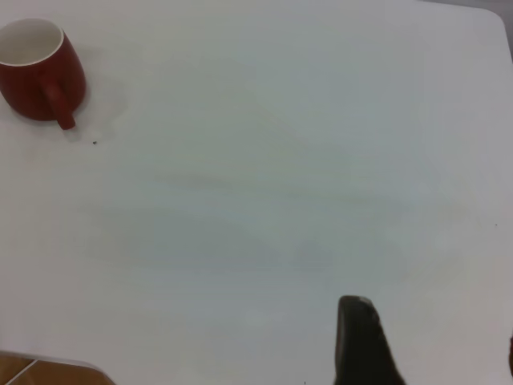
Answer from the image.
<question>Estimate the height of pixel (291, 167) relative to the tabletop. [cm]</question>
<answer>0.0cm</answer>
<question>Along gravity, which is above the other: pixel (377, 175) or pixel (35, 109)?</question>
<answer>Pixel (35, 109)</answer>
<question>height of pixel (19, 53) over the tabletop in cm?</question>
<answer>6.4cm</answer>
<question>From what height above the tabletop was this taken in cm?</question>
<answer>45.5cm</answer>
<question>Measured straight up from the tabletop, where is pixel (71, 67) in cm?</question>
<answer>5.7cm</answer>
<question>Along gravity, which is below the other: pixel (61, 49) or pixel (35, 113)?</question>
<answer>Pixel (35, 113)</answer>
